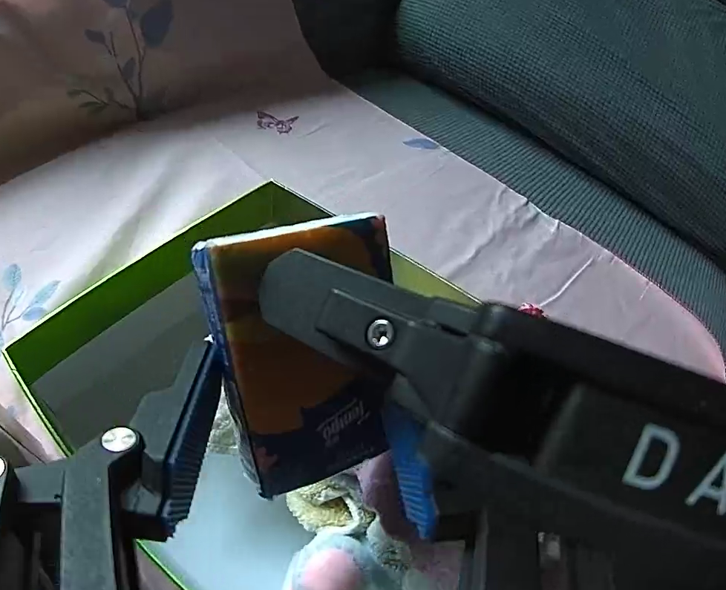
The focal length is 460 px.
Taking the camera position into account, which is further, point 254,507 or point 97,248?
point 97,248

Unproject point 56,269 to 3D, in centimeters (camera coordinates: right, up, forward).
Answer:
(-23.1, 1.4, 29.0)

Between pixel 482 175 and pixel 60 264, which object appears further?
pixel 482 175

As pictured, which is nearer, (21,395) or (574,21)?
(21,395)

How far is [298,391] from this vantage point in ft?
0.360

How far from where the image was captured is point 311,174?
1.392 feet

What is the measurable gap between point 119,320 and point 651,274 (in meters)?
0.494

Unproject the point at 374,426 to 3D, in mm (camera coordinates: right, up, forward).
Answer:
(4, -35, 119)

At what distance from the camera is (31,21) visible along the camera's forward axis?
32.0cm

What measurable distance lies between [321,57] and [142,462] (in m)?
0.631

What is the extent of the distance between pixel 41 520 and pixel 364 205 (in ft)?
1.220

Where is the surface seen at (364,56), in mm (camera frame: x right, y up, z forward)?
(9, 364, 634)

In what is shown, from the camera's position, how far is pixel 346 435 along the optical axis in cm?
11.6

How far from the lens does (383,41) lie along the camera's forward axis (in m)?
0.647

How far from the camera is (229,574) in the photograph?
7.49 inches

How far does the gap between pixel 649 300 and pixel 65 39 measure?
661mm

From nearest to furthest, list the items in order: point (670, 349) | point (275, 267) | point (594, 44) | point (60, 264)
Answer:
point (275, 267) → point (60, 264) → point (670, 349) → point (594, 44)

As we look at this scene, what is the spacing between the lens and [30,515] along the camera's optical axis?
59 millimetres

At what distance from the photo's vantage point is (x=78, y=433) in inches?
8.59

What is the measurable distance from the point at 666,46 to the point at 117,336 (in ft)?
2.197

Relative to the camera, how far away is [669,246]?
471mm

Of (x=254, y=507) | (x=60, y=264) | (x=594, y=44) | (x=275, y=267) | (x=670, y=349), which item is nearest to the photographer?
(x=275, y=267)

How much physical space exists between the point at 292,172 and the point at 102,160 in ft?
0.638
